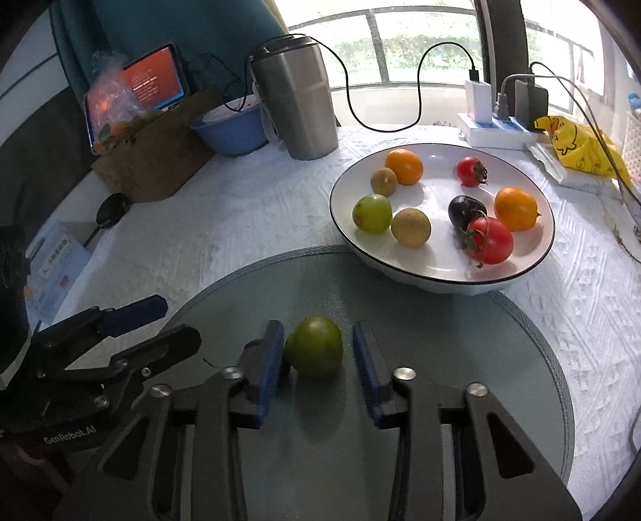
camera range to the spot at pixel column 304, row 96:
24 centimeters.
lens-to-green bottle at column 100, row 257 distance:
Green bottle not found.
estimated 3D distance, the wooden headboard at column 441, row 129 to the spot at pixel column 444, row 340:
No wooden headboard visible.
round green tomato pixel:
column 315, row 352
